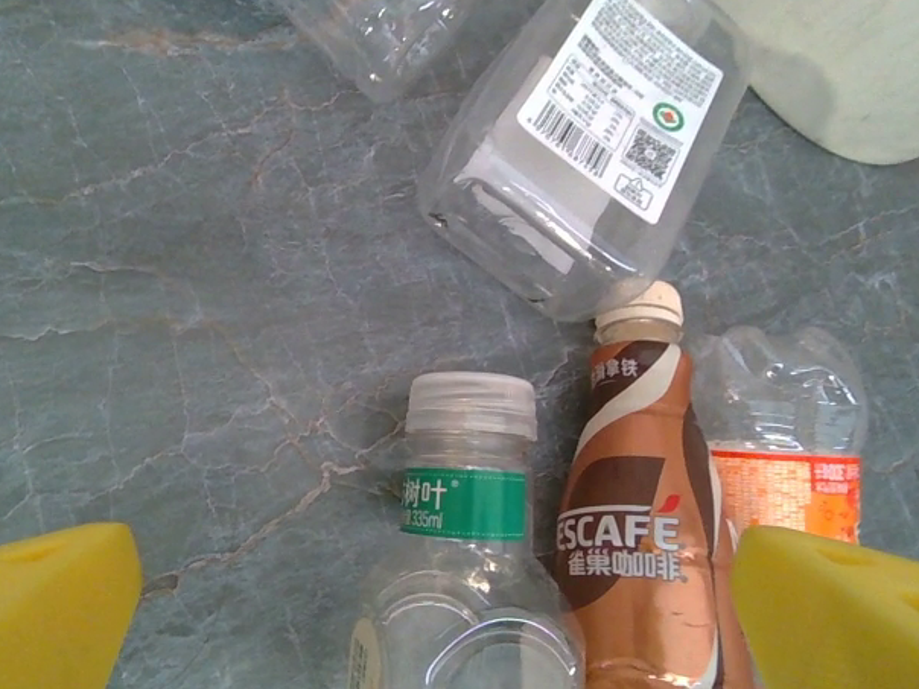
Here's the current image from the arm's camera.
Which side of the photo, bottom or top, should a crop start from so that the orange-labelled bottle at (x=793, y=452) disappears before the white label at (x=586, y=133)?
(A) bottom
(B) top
A
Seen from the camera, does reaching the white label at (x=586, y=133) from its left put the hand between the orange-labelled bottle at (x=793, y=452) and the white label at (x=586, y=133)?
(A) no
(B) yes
A
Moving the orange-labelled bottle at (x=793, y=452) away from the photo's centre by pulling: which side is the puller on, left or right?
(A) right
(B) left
A
